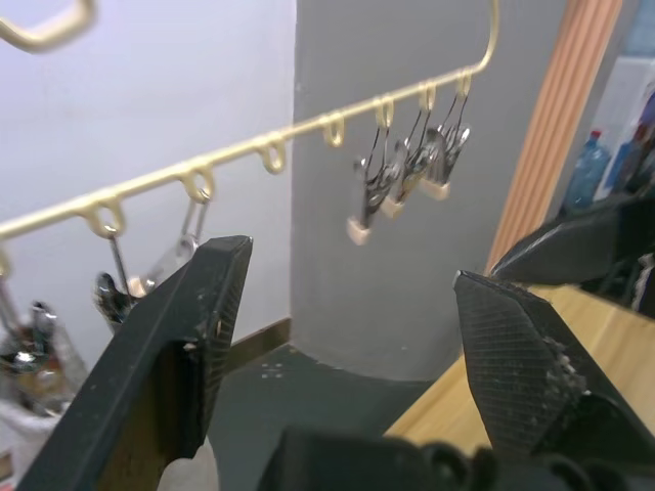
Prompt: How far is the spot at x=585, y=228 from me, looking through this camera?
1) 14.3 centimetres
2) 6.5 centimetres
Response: 1) 14.3 centimetres

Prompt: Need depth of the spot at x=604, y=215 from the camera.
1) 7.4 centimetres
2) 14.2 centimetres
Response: 2) 14.2 centimetres

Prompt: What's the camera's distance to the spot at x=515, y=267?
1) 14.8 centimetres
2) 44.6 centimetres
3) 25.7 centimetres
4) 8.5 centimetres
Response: 1) 14.8 centimetres

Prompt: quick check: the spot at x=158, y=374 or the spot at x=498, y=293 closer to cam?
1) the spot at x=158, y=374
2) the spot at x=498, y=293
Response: 1) the spot at x=158, y=374

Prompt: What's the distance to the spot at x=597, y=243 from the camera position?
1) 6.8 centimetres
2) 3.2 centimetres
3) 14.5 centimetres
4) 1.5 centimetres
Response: 3) 14.5 centimetres

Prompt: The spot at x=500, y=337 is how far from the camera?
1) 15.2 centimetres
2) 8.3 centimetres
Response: 2) 8.3 centimetres

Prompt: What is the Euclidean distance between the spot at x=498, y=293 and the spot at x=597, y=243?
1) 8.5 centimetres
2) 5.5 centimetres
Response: 1) 8.5 centimetres

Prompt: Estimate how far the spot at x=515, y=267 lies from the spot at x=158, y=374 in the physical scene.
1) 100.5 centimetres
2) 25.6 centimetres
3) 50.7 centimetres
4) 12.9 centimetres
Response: 4) 12.9 centimetres

